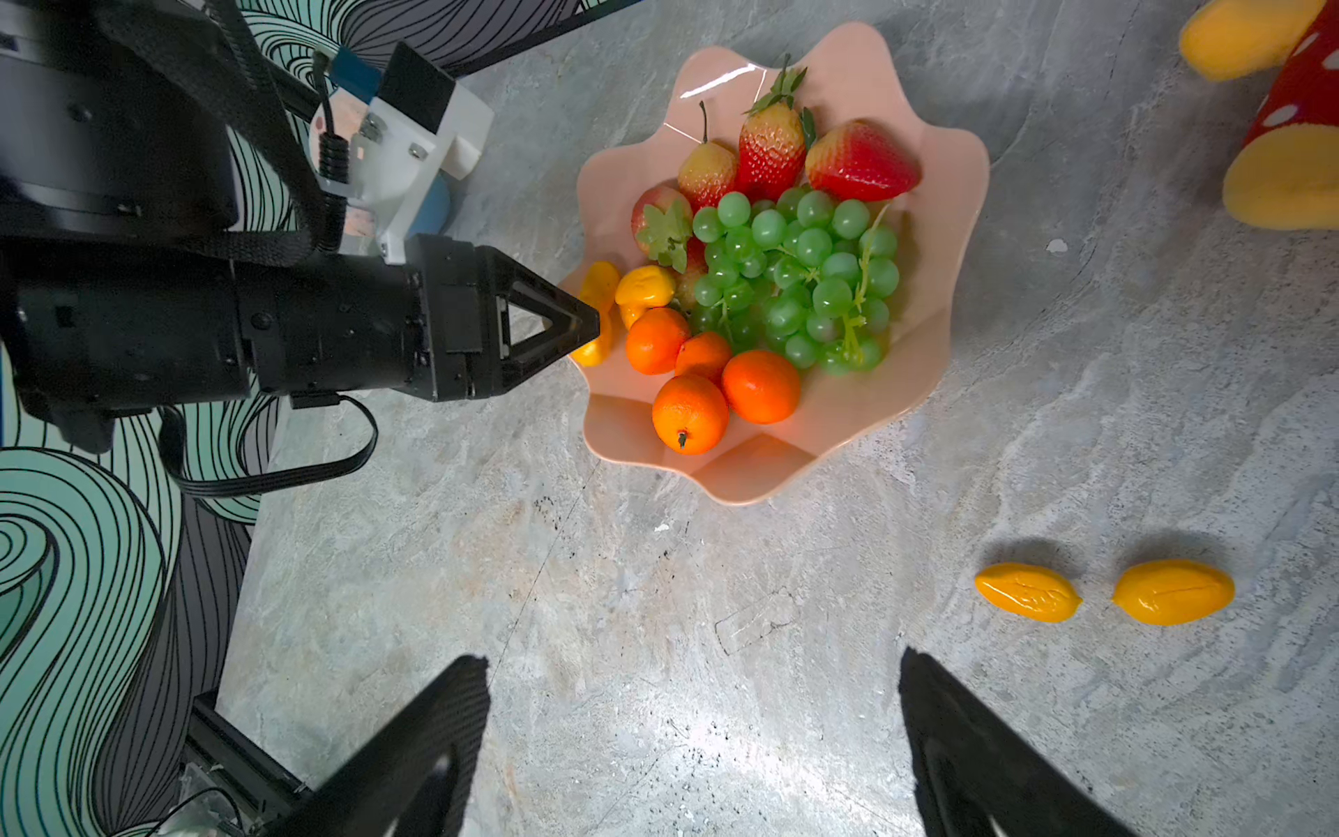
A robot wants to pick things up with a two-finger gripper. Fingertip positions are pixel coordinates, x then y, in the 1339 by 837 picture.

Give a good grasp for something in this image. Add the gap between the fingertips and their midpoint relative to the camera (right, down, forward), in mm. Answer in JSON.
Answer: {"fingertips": [[1131, 533], [1195, 643]], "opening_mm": 44, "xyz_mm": [204, 70, 202]}

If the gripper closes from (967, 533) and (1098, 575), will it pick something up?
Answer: No

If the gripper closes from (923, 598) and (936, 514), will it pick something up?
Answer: No

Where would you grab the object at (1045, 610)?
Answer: [[1018, 636], [1027, 538]]

